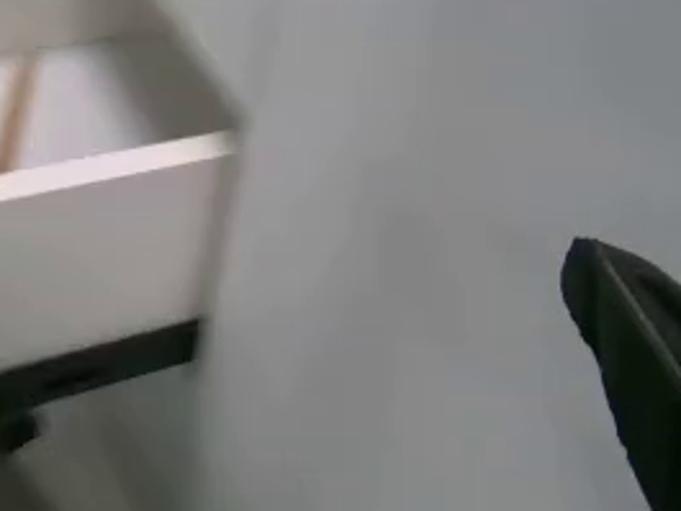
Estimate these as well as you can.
**Question:** what is distance of the drawer at 19,181 to the camera
**Answer:** 14.8 inches

**Question:** Determine the distance from the drawer at 19,181 to the point at 317,209.
**Answer:** 5.5 inches

**Question:** Measure the point at 127,88 to the point at 52,368, straight line.
**Answer:** 11.5 inches

**Question:** depth from camera for the point at 52,368
**Answer:** 17.5 inches

**Question:** Does the point at 181,175 or the point at 386,283 sit farther from the camera?
**Answer:** the point at 181,175

